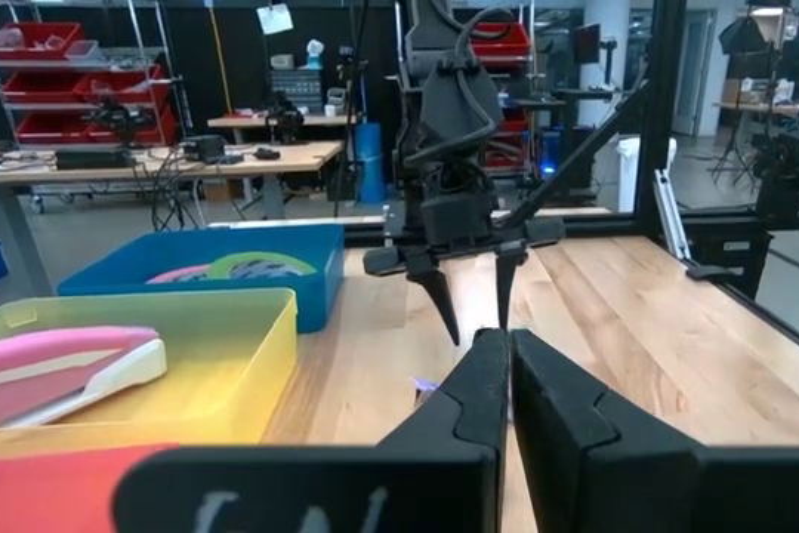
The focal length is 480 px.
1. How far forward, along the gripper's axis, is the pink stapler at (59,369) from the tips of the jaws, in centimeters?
approximately 21.3 cm
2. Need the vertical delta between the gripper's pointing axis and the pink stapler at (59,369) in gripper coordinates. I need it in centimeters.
down by 13.6 cm
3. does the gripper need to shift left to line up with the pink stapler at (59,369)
yes
